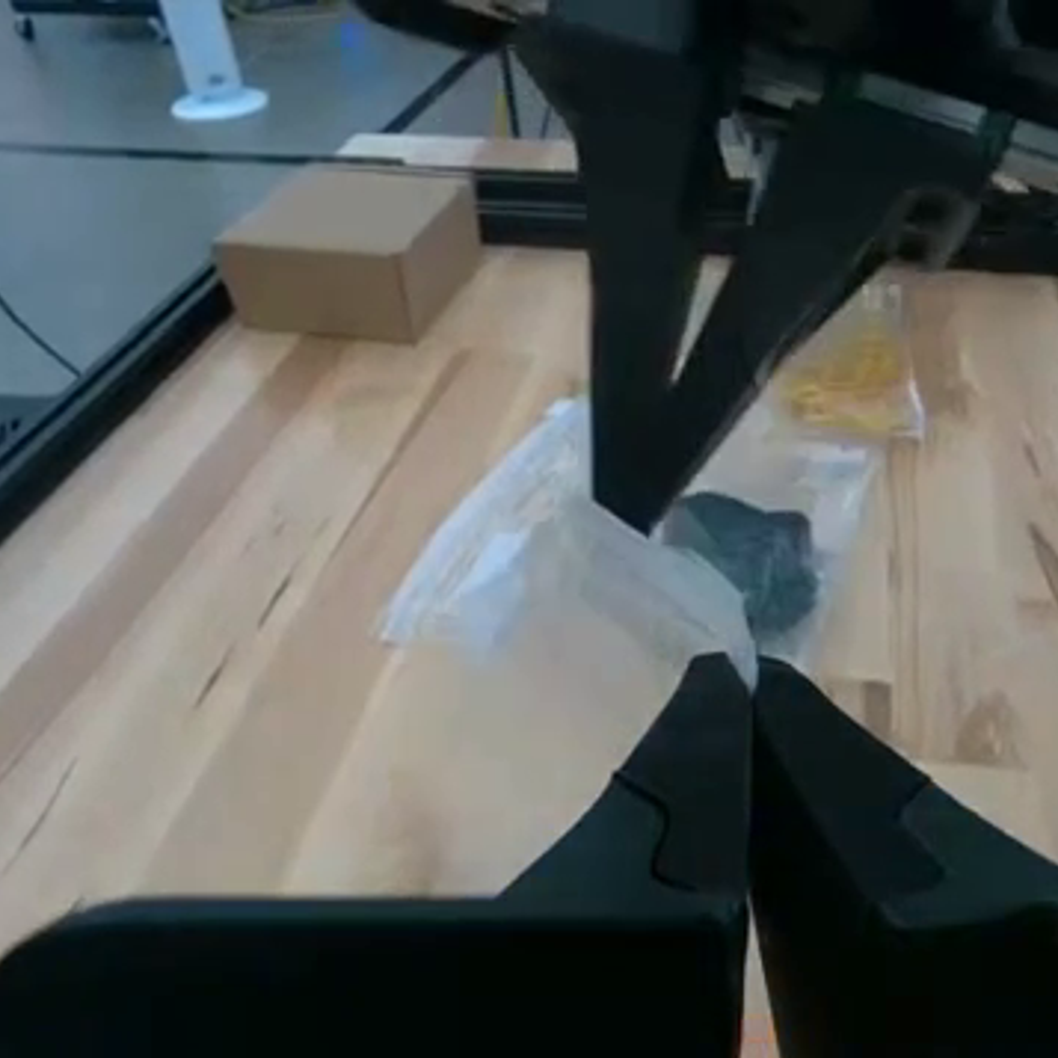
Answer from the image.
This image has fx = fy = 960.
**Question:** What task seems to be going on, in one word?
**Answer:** Bagging

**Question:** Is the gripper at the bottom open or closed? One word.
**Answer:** Closed

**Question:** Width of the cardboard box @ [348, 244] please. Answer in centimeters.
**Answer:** Approx. 14 cm

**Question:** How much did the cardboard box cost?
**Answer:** Can't tell from the photo.

